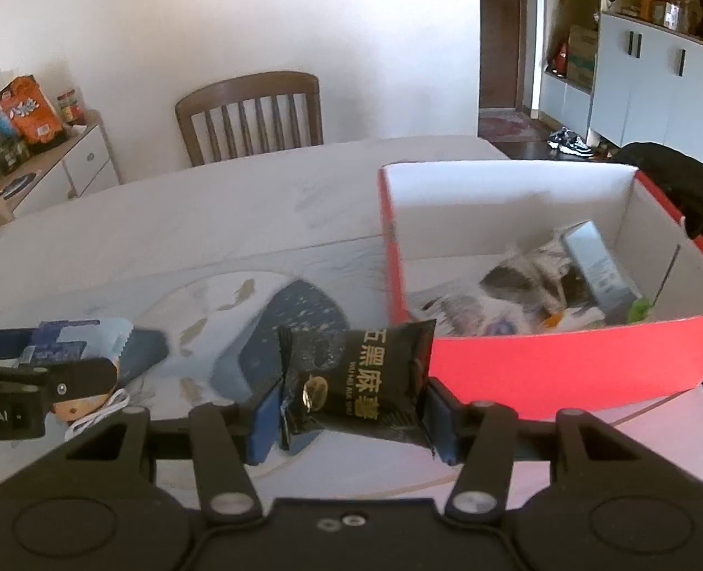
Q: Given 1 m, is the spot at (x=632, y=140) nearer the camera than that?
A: No
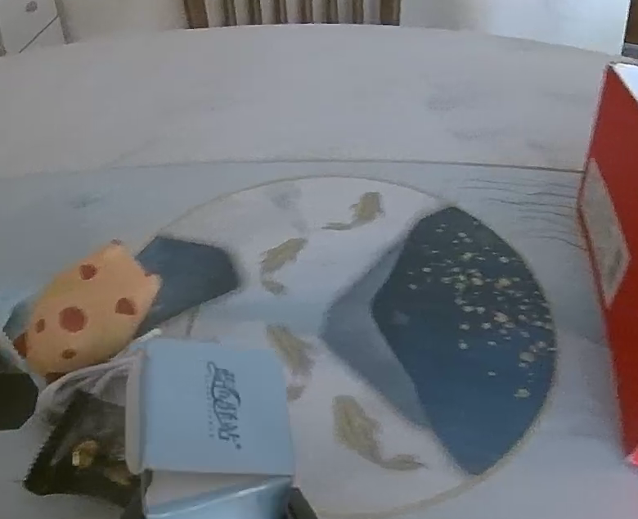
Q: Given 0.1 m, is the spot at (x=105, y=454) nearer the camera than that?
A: No
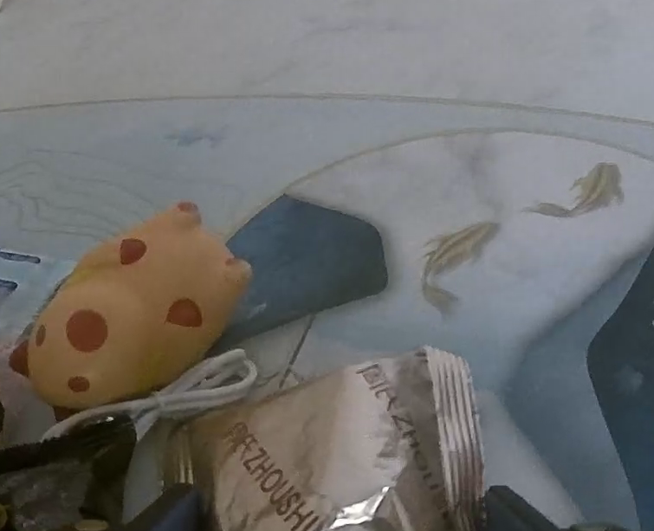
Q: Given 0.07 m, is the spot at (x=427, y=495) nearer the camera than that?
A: No
